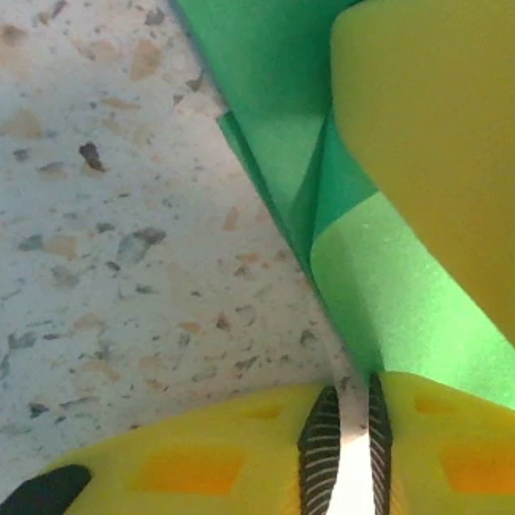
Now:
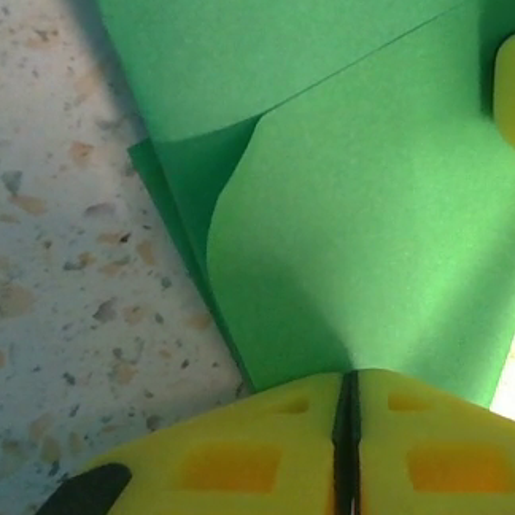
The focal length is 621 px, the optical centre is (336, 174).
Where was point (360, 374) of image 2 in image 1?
on the gripper
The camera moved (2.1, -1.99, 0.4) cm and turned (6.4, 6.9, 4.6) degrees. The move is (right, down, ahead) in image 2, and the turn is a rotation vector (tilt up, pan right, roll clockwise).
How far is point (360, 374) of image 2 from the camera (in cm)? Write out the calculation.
In image 1: it moves with the camera, so can't triangulate
Depth ≈ 8.6 cm
